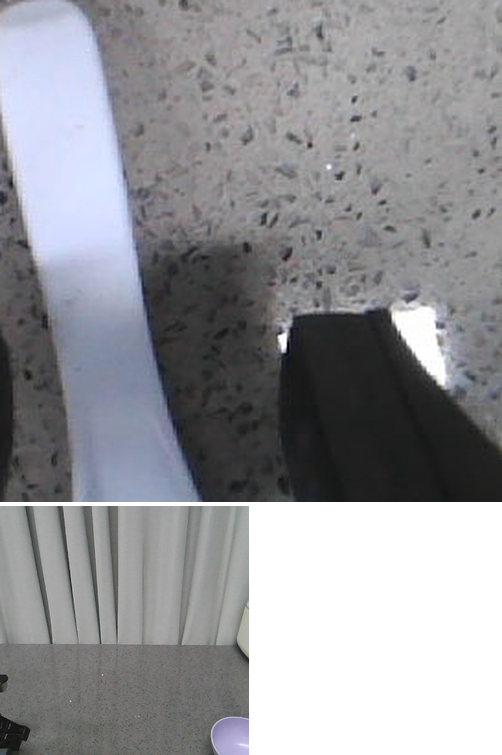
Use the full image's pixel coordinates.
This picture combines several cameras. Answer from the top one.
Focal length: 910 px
Q1. How far back from the lens is the pale blue-white spoon at x=73, y=296?
[1] 13.8cm
[2] 19.8cm
A1. [1]

Q2. What's the camera's distance to the spot at x=111, y=363?
[1] 24.3cm
[2] 13.9cm
A2. [2]

Q3. I'd like the distance from the camera to the spot at x=226, y=473.
[1] 44.9cm
[2] 16.1cm
[3] 22.7cm
[4] 31.9cm
A3. [2]

Q4. What distance separates the spot at x=87, y=418 from the camera?
[1] 6.5cm
[2] 3.1cm
[3] 14.0cm
[4] 1.4cm
A4. [3]

Q5. Checking: how far is the spot at x=8, y=469 from my camera right now?
[1] 20.2cm
[2] 11.0cm
A5. [2]

